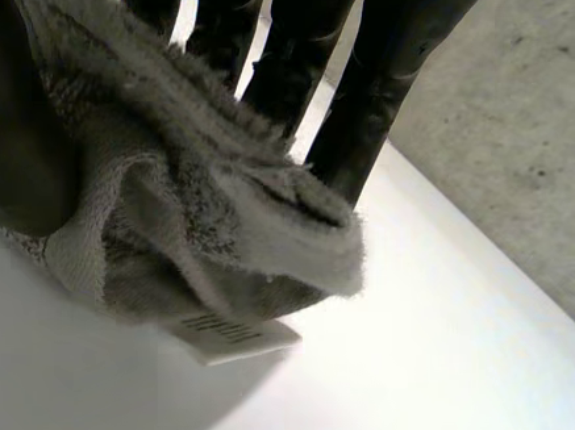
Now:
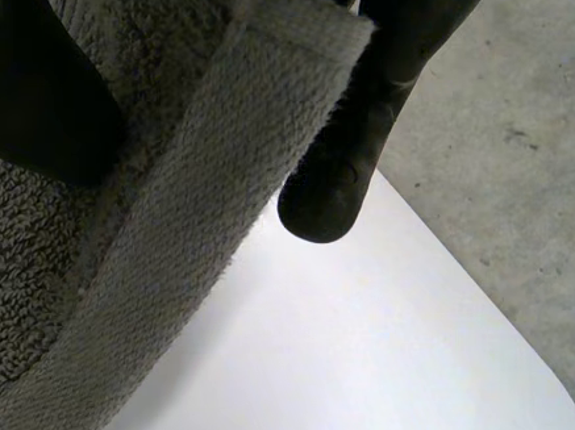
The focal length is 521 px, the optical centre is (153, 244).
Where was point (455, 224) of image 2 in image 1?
out of view
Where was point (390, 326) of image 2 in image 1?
out of view
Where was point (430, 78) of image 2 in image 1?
out of view
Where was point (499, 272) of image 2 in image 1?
out of view
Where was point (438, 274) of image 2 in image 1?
out of view
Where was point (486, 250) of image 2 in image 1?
out of view
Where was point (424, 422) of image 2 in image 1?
out of view
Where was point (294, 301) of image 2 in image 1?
out of view
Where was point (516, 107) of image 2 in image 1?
out of view
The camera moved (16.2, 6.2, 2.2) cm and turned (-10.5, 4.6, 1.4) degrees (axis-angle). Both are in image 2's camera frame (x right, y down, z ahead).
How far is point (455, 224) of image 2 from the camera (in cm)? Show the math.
Same point in image 1: out of view, so can't triangulate
Depth: about 49.7 cm
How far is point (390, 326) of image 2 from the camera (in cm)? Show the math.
Same point in image 1: out of view, so can't triangulate
Depth: about 34.2 cm
